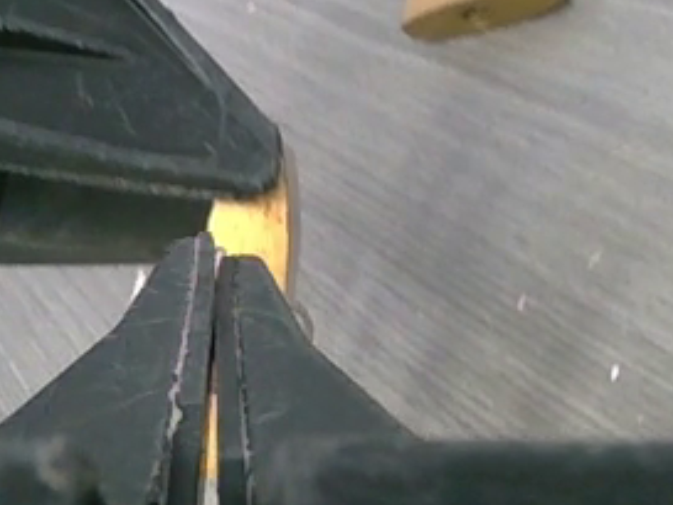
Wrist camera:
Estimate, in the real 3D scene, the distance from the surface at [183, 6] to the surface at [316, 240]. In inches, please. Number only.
6.9
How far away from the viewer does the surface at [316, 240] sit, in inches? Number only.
14.0
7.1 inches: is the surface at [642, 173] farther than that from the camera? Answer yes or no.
yes
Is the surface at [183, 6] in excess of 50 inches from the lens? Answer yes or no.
no
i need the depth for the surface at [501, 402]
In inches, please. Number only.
11.3
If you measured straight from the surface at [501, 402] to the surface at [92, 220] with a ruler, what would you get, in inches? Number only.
4.6
